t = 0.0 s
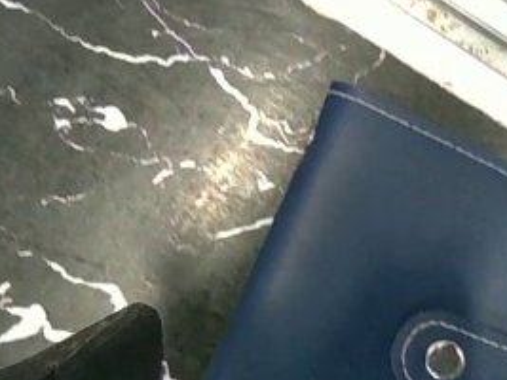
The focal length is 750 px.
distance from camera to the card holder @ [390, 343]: 180 mm
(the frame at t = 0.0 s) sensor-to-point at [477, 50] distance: 199 mm
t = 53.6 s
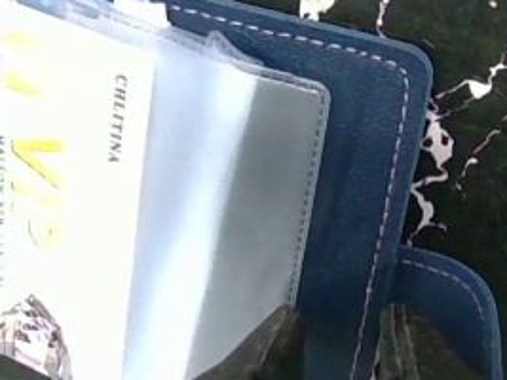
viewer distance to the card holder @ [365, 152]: 141 mm
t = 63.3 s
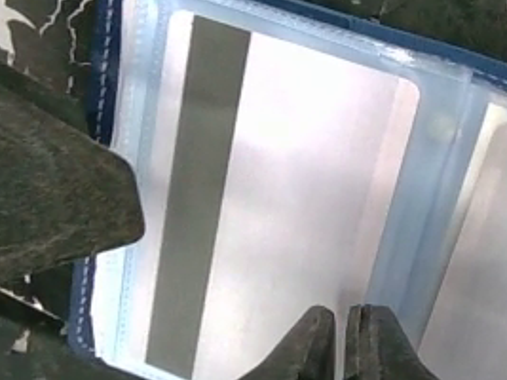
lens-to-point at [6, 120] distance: 105 mm
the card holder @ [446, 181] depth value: 141 mm
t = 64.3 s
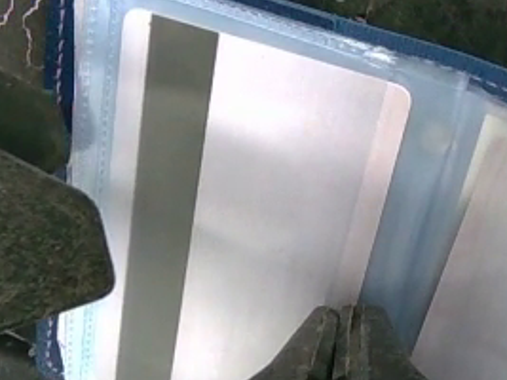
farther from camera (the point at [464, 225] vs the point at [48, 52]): The point at [48, 52]
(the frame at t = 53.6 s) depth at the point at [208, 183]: 152 mm
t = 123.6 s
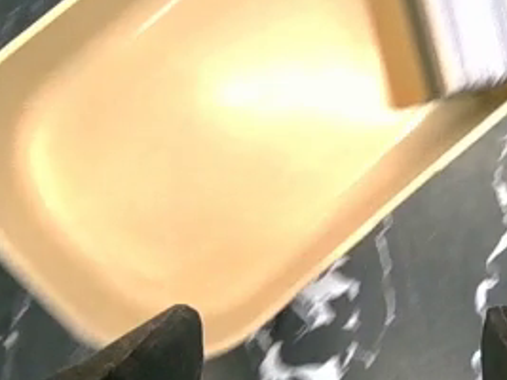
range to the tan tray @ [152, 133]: 253 mm
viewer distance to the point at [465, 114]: 236 mm
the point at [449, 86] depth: 198 mm
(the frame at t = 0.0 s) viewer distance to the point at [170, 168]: 200 mm
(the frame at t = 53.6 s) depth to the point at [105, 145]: 158 mm
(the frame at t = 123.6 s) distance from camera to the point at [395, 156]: 251 mm
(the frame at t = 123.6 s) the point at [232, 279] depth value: 255 mm
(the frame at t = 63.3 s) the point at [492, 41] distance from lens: 141 mm
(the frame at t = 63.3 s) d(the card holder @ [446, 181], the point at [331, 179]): 24 mm
